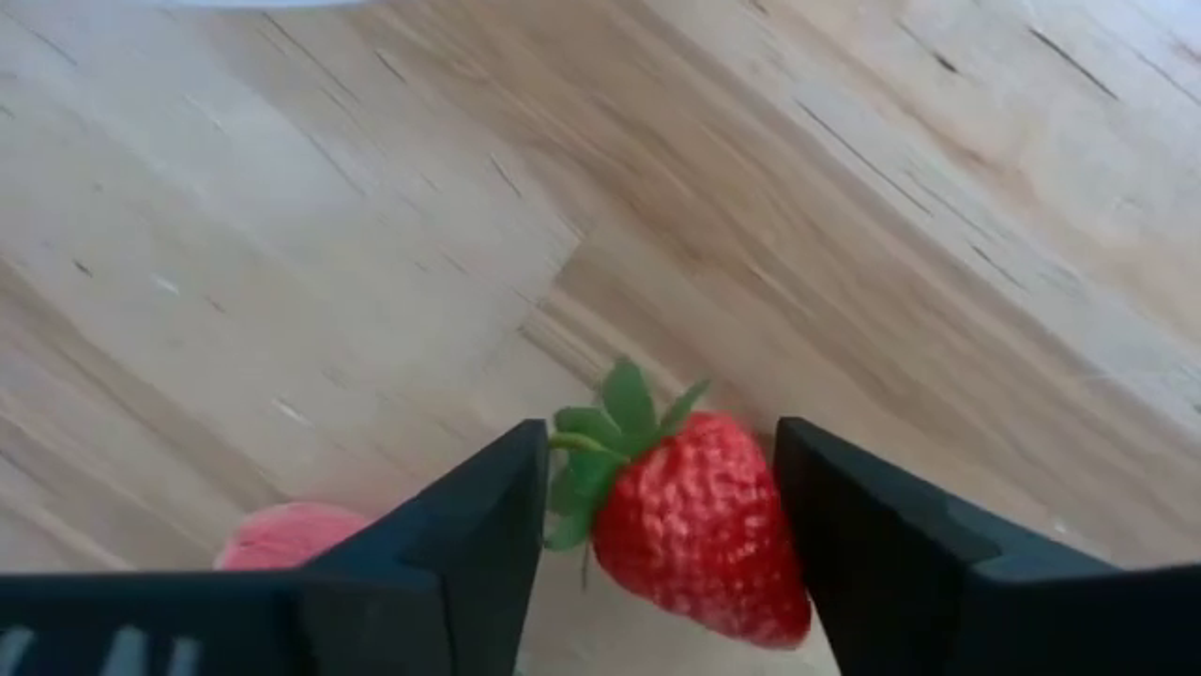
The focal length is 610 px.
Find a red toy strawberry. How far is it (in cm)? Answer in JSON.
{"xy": [665, 487], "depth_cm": 9.3}
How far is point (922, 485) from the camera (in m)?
0.077
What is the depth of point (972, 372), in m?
0.108
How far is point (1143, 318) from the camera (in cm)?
10.6
